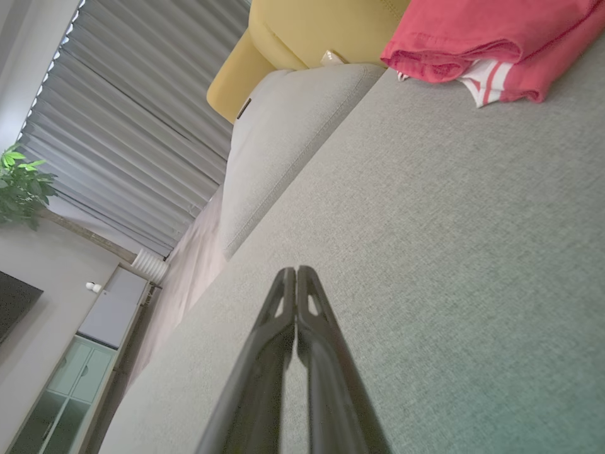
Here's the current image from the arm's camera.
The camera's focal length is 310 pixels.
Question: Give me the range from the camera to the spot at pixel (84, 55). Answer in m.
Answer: 3.234 metres

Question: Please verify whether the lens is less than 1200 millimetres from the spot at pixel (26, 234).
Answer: no

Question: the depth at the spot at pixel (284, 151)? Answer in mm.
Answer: 698 millimetres

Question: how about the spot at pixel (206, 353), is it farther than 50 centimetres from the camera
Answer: no

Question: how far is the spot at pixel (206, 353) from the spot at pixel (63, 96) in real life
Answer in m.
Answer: 4.216 metres

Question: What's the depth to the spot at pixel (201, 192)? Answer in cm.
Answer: 400.0 centimetres

